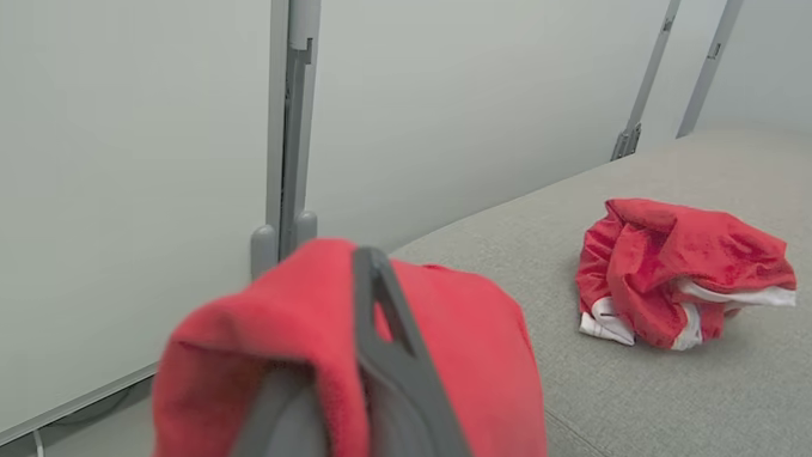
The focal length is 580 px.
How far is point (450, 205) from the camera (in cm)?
112.1
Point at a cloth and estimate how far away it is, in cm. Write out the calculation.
Location: (678, 264)
Endpoints: (675, 350), (698, 209)
Size in pixels = √((698 − 675)² + (350 − 209)²) = 143 px
Actual size ≈ 11.3 cm
Distance = focal length × actual size / size in pixels = 580 × 11.3 / 143 = 45.8 cm
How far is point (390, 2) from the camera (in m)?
0.786
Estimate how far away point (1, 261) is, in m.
0.592
